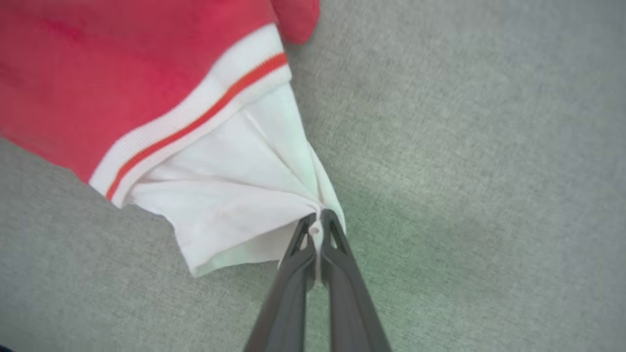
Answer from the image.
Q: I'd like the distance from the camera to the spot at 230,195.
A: It's 10.2 centimeters away.
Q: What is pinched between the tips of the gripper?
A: white fabric
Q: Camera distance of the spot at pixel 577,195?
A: I'd say 13.1 centimeters.
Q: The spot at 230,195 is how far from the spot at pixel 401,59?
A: Best guess: 10.9 centimeters.
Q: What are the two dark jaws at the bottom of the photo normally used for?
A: They are used for grasping and moving objects.
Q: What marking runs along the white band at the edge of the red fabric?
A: a thin red-orange stripe
